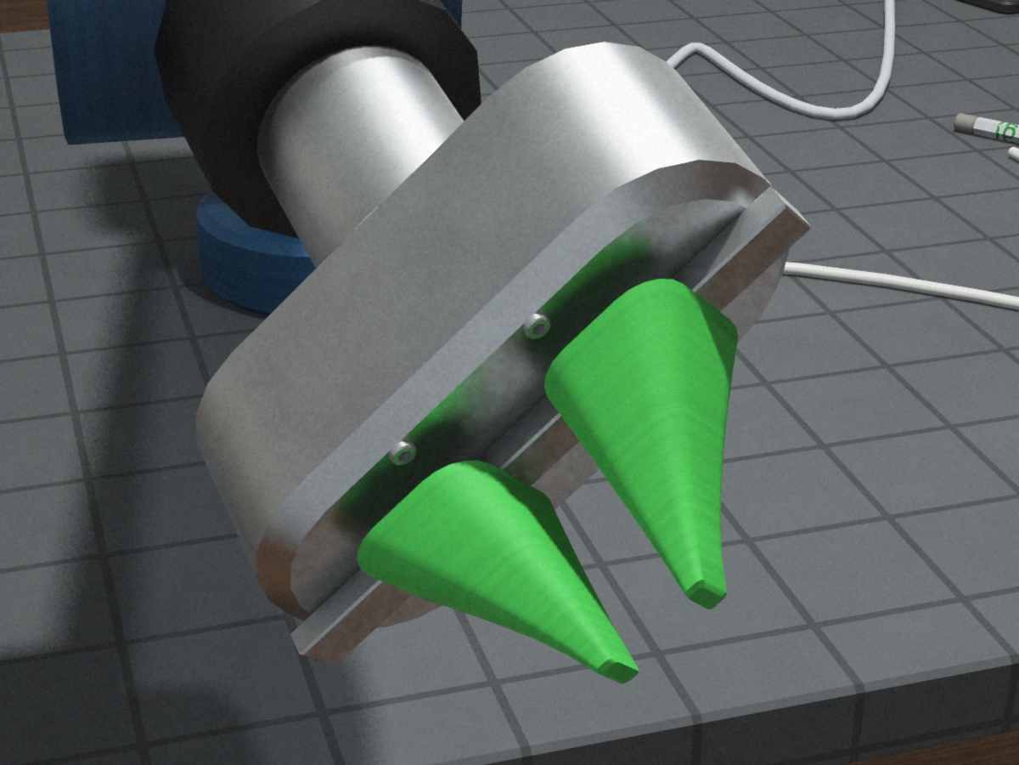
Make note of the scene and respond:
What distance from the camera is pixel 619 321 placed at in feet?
1.077

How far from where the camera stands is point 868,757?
583 millimetres

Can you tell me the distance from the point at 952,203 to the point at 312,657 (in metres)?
0.622

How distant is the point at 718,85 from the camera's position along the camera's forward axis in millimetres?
1072

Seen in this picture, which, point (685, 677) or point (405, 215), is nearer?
point (405, 215)

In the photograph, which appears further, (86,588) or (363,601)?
(86,588)

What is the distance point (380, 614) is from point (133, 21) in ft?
0.488

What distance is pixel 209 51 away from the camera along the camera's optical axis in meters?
0.400

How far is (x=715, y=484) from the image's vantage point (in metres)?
0.329

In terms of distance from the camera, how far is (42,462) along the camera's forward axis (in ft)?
2.260

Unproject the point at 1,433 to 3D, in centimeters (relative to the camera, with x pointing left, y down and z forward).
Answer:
(19.0, 1.9, 70.8)

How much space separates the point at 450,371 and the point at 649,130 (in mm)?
55

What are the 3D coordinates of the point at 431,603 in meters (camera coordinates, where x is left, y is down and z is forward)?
(0.016, 0.044, 0.378)

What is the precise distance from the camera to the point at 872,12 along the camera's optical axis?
120.2 centimetres

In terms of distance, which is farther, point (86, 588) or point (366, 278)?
point (86, 588)

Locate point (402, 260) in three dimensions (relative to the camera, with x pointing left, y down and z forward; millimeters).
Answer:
(20, -22, 349)

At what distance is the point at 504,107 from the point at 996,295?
19.90 inches

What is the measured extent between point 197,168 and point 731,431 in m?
0.364

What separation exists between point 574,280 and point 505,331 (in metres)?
0.015

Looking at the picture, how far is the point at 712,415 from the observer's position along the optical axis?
33.4 centimetres

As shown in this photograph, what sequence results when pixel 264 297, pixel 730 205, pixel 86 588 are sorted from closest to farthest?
pixel 730 205 → pixel 86 588 → pixel 264 297

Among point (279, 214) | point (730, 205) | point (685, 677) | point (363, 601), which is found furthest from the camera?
point (685, 677)

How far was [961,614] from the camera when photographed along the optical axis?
60.4 centimetres
